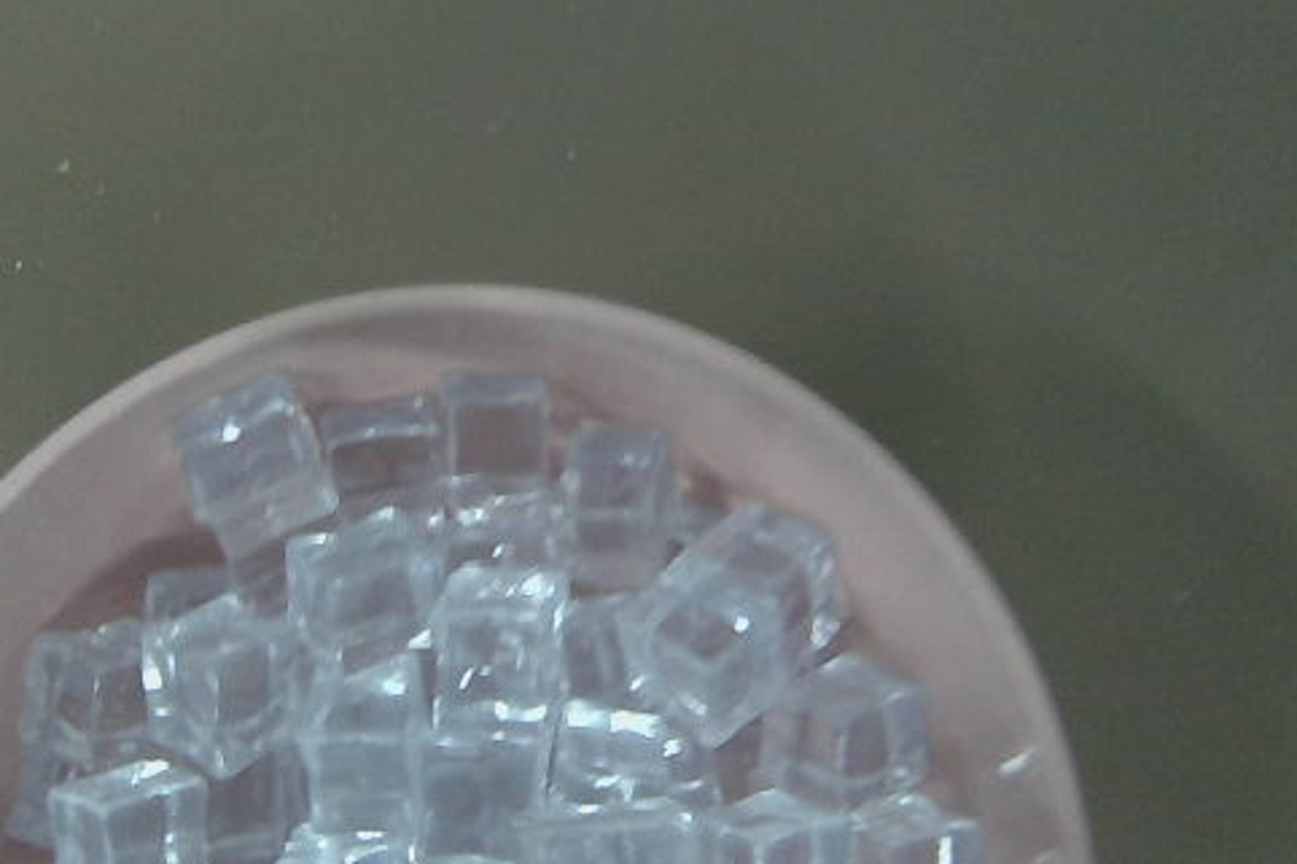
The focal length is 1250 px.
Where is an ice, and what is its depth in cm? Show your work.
Location: (127, 824)
Endpoints: (55, 856), (206, 849)
Span in pixels = sqrt((206 - 55)^2 + (856 - 849)^2) = 151 px
Actual span: about 2.5 cm
Depth = focal length * actual span / span in pixels = 1250 * 2.5 / 151 = 20.7 cm
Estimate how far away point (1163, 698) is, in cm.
29.2
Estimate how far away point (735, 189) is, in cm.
30.3
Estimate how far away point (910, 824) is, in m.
0.224
